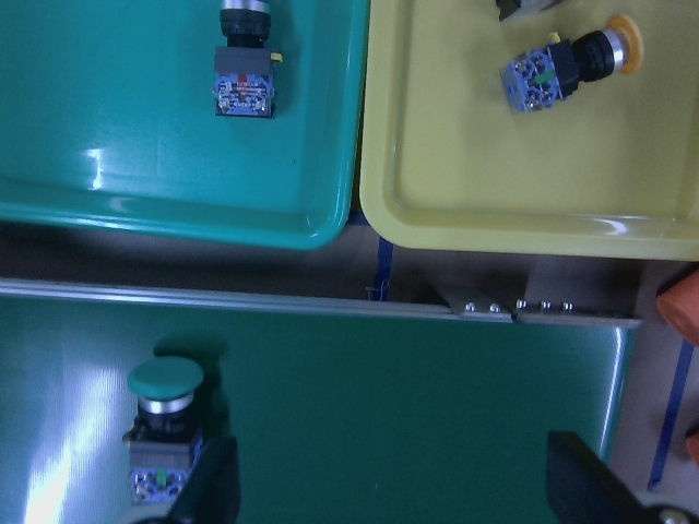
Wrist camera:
**Question:** Work out how far the spot at pixel (386, 445) is from the camera's viewpoint.
(A) 11.9 inches
(B) 26.0 inches
(C) 56.5 inches
**Answer:** (A)

**Question:** What's nearer the camera in this picture, the spot at pixel (129, 307) or the spot at pixel (356, 212)?
(A) the spot at pixel (356, 212)
(B) the spot at pixel (129, 307)
**Answer:** (B)

**Question:** Tell me the distance from the viewpoint to the spot at pixel (567, 428).
(A) 1.1 inches
(B) 12.2 inches
(C) 2.5 inches
(D) 5.5 inches
**Answer:** (B)

